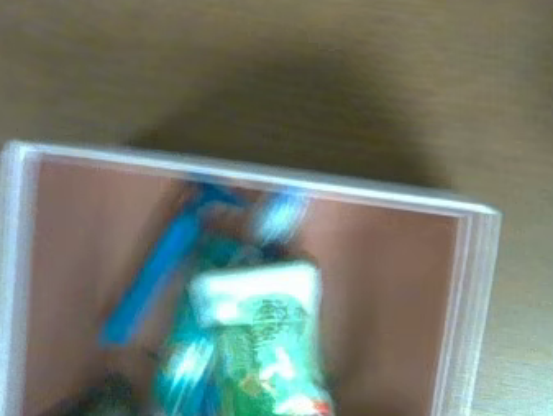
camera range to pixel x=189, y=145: 30.7 centimetres
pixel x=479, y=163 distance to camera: 27.9 centimetres
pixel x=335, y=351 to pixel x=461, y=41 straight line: 18.5 centimetres
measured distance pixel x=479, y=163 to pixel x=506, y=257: 5.4 centimetres
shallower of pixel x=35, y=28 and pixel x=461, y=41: pixel x=461, y=41
